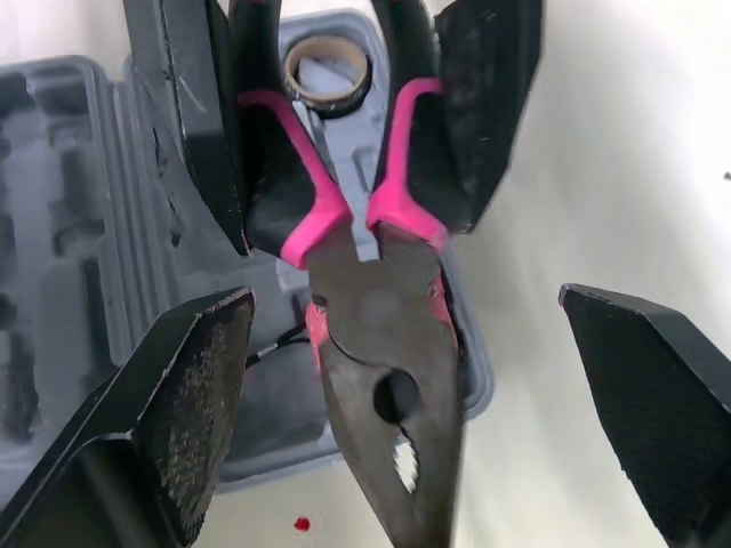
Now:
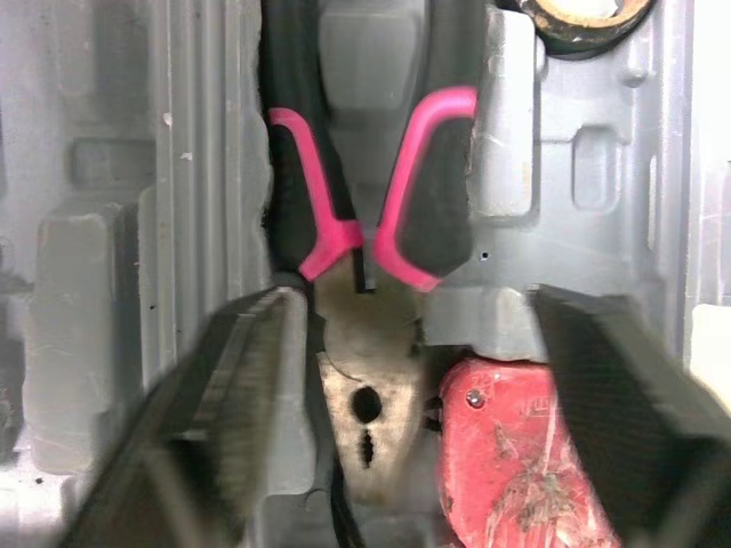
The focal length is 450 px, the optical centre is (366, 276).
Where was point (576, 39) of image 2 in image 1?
[332, 107]
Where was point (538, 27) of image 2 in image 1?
[309, 106]
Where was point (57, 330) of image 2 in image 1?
[52, 331]
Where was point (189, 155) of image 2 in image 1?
[122, 212]
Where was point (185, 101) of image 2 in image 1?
[117, 185]
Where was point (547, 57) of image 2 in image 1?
[323, 120]
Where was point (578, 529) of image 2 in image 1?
hidden
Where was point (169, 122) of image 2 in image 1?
[108, 196]
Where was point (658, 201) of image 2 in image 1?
hidden
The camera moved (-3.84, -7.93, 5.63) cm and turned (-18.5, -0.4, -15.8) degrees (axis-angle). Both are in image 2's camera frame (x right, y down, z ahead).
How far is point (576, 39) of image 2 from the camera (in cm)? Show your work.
In image 1: (332, 107)
Lens distortion: small
Corrected for the turn = (332, 107) rotated by (18.5, 0.4, 15.8) degrees = (408, -91)
Disparity in x = 408 - 576 = -168 px
Pixels from centre = 408 - 366 = 42 px
Depth = (focal length · move right - pixels from centre · move ahead) / disparity = (450 · (-3.84) - 42 · 5.63) / (-168) = (-1728 - 236.46) / (-168) = -1964.46 / (-168) = 11.7 cm
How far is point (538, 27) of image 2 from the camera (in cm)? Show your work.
In image 1: (309, 106)
Lens distortion: small
Corrected for the turn = (309, 106) rotated by (18.5, 0.4, 15.8) degrees = (382, -101)
Disparity in x = 382 - 538 = -156 px
Pixels from centre = 382 - 366 = 16 px
Depth = (focal length · move right - pixels from centre · move ahead) / disparity = (450 · (-3.84) - 16 · 5.63) / (-156) = (-1728 - 90.08) / (-156) = -1818.08 / (-156) = 11.7 cm
